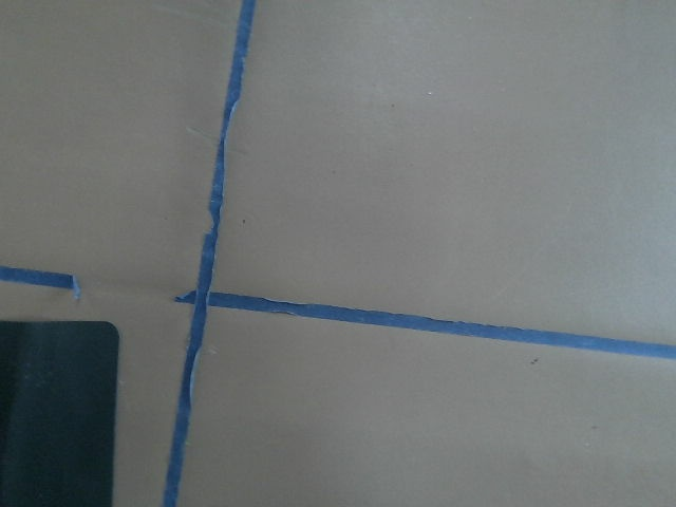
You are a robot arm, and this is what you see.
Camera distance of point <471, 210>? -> 35.6 centimetres.
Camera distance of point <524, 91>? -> 36.4 centimetres.
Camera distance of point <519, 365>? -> 35.2 centimetres.
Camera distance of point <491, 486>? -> 34.6 centimetres.
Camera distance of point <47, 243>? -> 33.9 centimetres.
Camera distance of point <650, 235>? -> 36.3 centimetres.
